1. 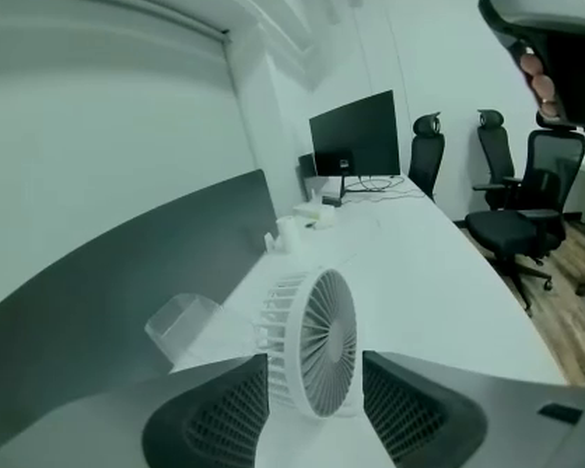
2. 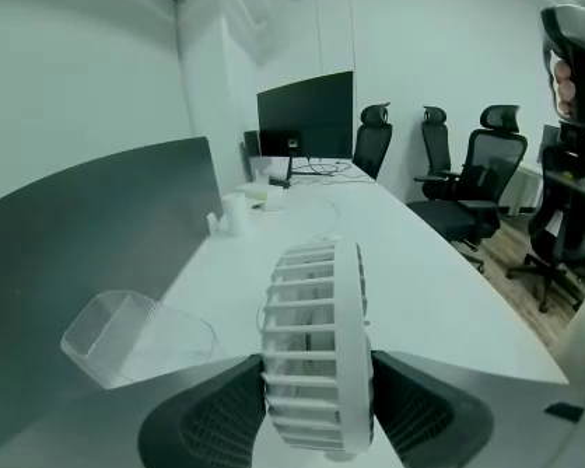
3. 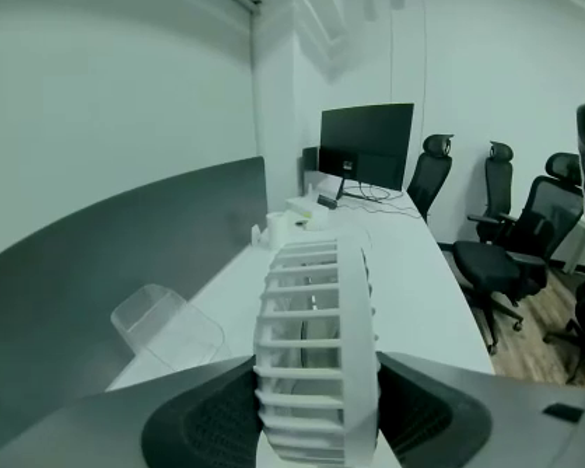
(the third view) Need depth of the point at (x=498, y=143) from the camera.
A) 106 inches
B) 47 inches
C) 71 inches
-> B)
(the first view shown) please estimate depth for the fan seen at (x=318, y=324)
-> 6 inches
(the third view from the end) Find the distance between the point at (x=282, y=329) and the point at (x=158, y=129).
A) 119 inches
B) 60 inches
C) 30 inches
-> C)
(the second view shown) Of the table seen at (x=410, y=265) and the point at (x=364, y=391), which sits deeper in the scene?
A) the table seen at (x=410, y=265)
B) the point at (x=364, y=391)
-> A)
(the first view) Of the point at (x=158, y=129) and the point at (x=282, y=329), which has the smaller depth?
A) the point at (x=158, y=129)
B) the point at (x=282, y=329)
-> B)
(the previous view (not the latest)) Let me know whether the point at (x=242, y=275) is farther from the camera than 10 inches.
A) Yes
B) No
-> A)
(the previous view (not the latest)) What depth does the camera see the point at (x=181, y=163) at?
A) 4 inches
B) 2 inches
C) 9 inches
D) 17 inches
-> D)
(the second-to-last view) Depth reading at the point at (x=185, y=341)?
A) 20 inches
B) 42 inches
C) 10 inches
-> C)
